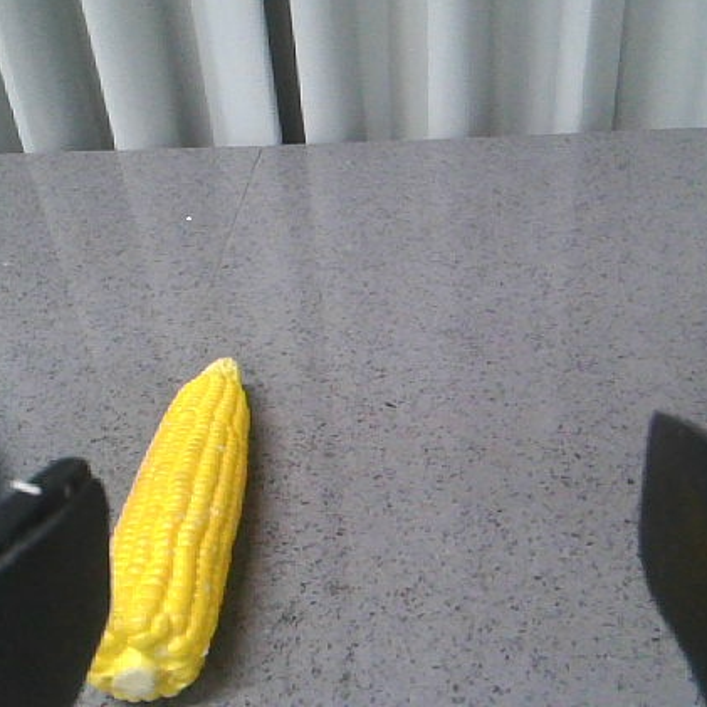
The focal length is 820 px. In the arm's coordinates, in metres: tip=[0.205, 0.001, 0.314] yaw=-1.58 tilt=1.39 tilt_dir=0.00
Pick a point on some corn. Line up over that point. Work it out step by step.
Corn: at (178, 531)
Going straight down, the gripper lands: below the picture
Gap right in the picture ≈ -0.089 m
Gap up in the picture ≈ 0.139 m
Picture right, in the arm's axes = (cos(yaw), sin(yaw)) = (cos(-1.58), sin(-1.58)) = (-0.009, -1.000)
Picture up, in the arm's axes = (-sin(yaw), cos(yaw)) = (1.000, -0.009)
Move = gap right × picture right + gap up × picture up = -0.089 × (-0.009, -1.000) + 0.139 × (1.000, -0.009) = (0.140, 0.088) m
New position = tip + move = (0.205, 0.001) + (0.140, 0.088) = (0.345, 0.089) m
Distance to move = √(0.140² + 0.088²) = 0.165 m
Already lined up (within 0.02 m)? 0.165 ≥ 0.02, so no
